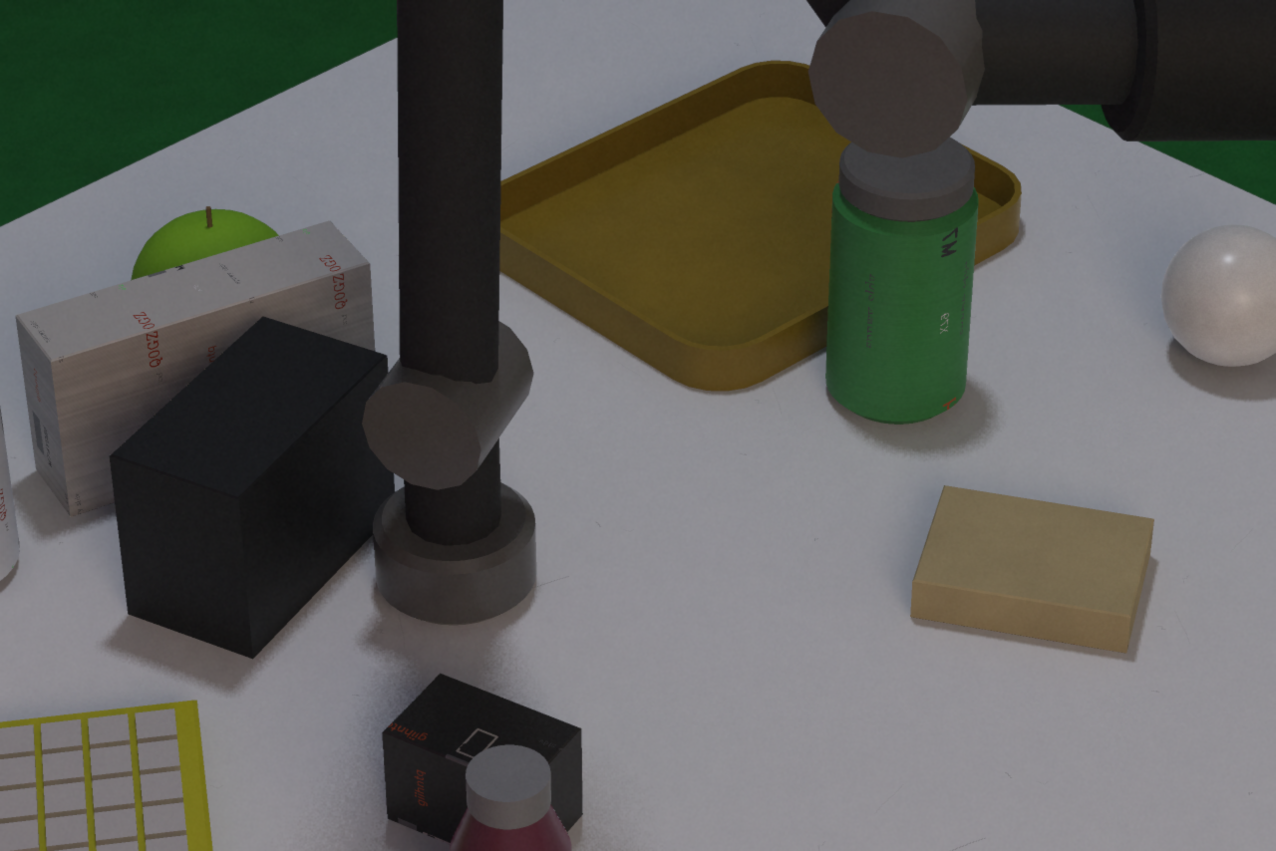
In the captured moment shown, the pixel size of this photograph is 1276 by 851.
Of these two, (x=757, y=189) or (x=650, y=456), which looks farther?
(x=757, y=189)

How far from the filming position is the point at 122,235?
5.555ft

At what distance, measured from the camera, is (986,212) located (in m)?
1.703

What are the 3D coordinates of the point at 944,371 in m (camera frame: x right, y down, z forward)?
(0.140, -0.025, 1.546)

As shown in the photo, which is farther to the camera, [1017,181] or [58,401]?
[1017,181]

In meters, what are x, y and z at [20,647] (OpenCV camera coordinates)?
(-0.262, 0.094, 1.435)

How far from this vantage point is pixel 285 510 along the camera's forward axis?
1.416 meters

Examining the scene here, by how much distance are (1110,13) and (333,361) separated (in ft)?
1.533

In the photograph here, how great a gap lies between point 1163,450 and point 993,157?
0.261 m

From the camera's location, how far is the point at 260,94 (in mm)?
3098

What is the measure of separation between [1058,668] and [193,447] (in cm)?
37.4

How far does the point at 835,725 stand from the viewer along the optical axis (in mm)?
1393

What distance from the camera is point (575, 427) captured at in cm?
156.1

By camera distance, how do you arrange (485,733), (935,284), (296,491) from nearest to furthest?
(485,733) < (296,491) < (935,284)

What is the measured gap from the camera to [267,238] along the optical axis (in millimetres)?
1570

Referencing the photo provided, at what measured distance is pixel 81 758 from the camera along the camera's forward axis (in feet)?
4.436

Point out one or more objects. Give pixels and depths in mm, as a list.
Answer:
- jar [901,282]: 1509 mm

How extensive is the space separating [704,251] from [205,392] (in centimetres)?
33.0
